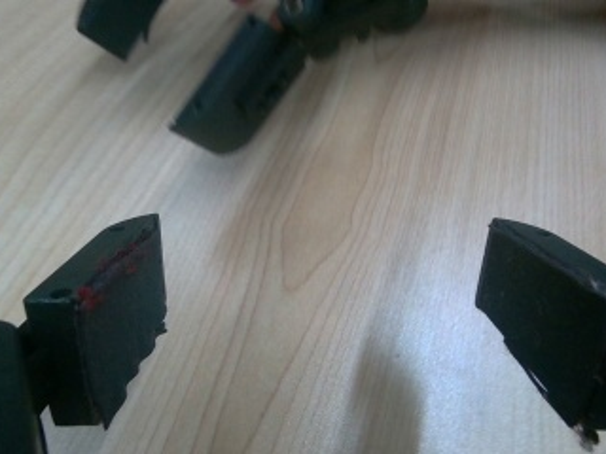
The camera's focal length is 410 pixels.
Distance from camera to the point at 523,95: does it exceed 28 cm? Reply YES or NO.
NO.

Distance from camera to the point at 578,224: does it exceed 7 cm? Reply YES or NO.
YES.

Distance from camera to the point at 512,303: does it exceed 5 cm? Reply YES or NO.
YES.

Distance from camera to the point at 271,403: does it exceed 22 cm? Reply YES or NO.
NO.

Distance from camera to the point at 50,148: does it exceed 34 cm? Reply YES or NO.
NO.

